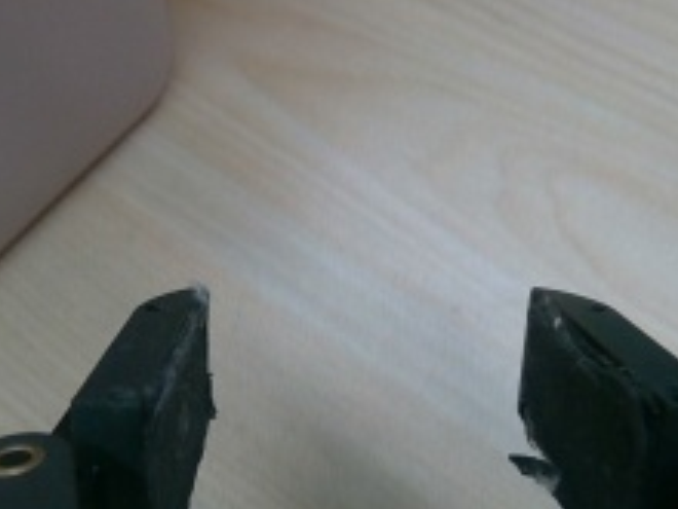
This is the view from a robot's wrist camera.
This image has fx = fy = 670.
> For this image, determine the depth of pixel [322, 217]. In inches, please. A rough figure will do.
approx. 6 inches
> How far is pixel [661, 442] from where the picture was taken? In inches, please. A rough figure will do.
approx. 3 inches
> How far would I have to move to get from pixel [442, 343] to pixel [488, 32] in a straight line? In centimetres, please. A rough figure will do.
approx. 10 centimetres
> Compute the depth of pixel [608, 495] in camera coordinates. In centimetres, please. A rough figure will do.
approx. 8 centimetres
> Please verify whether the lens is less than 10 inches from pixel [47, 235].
yes
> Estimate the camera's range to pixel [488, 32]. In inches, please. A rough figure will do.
approx. 8 inches
